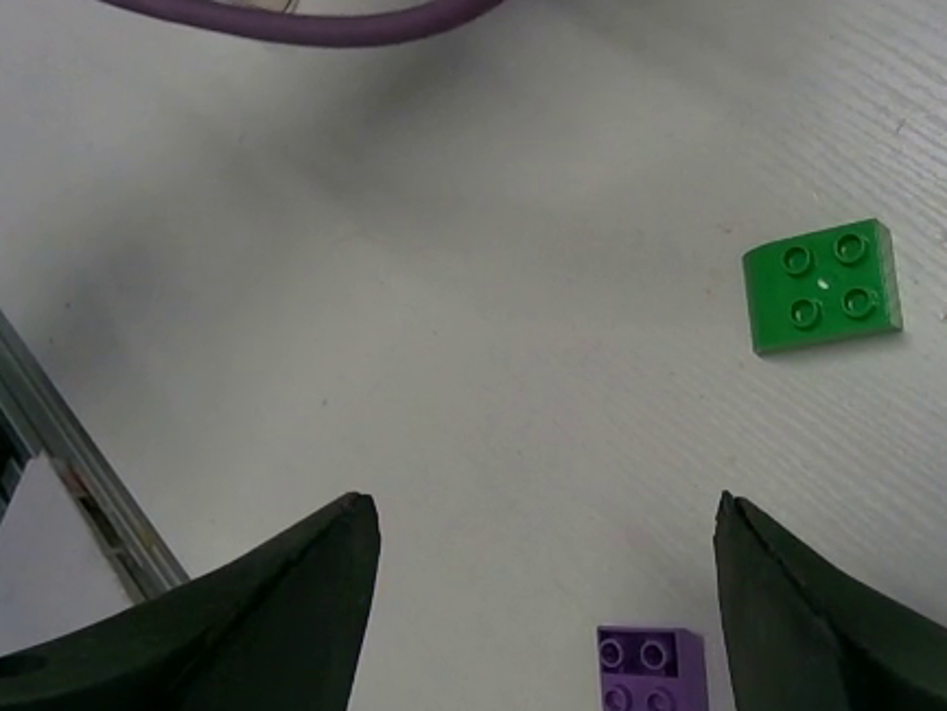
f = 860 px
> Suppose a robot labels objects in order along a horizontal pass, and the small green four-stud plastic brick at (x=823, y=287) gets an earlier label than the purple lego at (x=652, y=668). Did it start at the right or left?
right
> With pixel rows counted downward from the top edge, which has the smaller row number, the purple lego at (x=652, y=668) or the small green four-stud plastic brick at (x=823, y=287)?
the small green four-stud plastic brick
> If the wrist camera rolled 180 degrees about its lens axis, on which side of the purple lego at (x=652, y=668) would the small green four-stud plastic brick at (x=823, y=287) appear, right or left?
left
